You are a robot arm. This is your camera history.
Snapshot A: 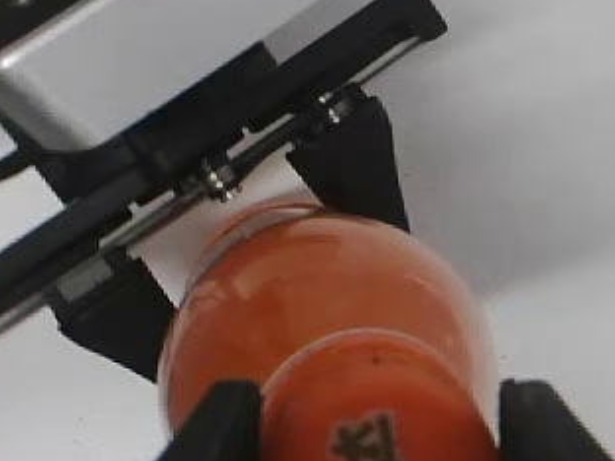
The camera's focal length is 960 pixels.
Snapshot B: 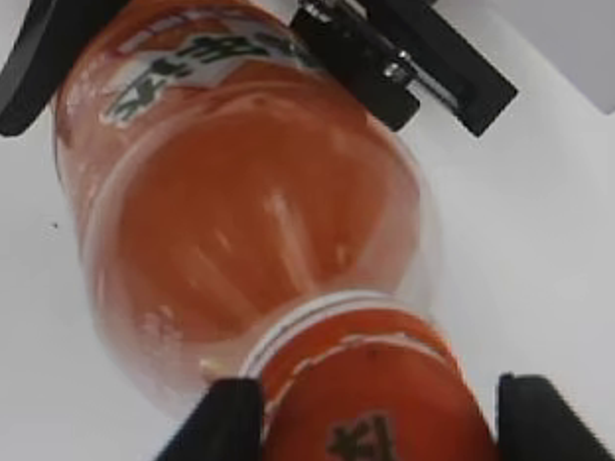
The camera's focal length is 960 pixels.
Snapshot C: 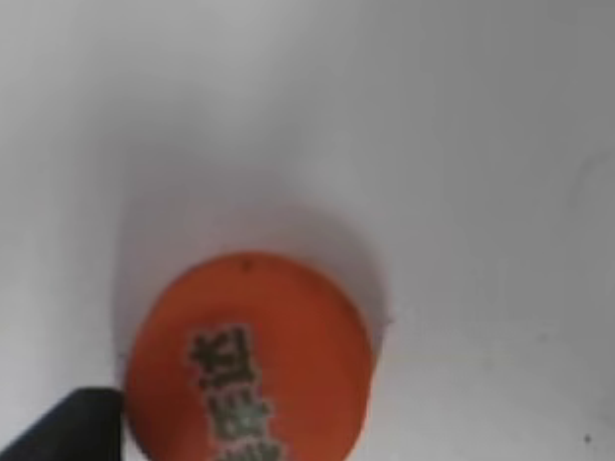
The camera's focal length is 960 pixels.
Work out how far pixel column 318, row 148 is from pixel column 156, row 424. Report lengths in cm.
approximately 3.7 cm
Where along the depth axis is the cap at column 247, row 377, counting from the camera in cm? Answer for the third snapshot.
approximately 11.0 cm
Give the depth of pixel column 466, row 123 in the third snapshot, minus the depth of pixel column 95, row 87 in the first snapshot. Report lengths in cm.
-6.6 cm
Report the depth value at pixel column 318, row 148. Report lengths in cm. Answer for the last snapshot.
approximately 11.1 cm
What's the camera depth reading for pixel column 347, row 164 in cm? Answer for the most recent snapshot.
approximately 11.2 cm
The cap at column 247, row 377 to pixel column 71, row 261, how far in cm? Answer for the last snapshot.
approximately 2.8 cm
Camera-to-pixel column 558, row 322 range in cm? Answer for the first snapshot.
approximately 35.5 cm
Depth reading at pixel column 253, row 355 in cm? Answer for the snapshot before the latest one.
approximately 12.9 cm
